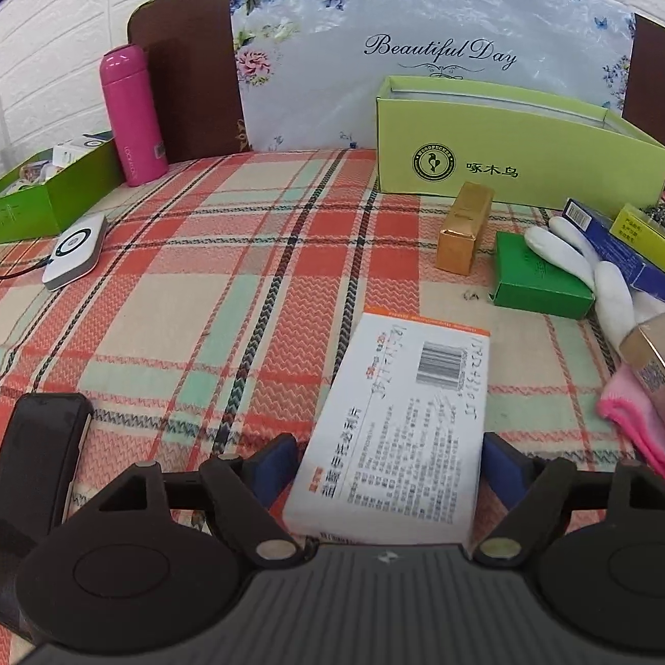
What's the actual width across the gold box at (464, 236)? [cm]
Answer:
2.5 cm.
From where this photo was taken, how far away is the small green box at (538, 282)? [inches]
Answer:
8.4 in.
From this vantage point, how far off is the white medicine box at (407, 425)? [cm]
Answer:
14.0 cm.
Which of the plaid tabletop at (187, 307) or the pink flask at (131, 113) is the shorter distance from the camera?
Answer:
The plaid tabletop.
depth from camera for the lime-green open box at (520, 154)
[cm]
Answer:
27.7 cm.
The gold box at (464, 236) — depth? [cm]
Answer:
22.6 cm.
